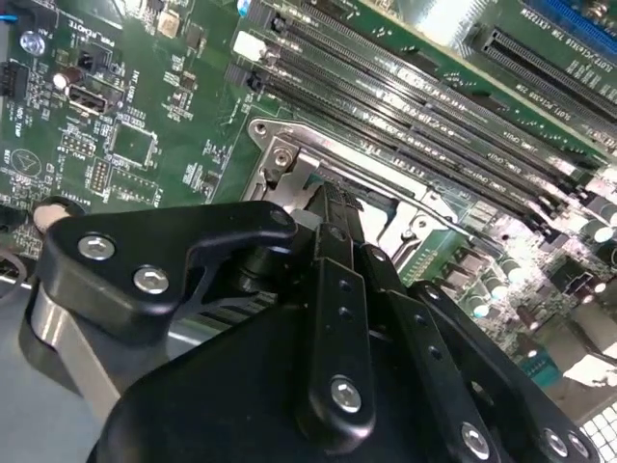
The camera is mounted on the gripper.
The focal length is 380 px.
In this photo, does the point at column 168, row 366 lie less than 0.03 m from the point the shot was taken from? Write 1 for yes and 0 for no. 0
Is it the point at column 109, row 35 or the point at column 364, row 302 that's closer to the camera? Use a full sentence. Of the two, the point at column 109, row 35 and the point at column 364, row 302, the one nearest the camera is the point at column 364, row 302.
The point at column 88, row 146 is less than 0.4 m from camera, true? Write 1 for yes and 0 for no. 1
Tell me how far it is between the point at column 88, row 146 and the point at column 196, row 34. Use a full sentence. The segment joining the point at column 88, row 146 and the point at column 196, row 34 has a length of 0.066 m.
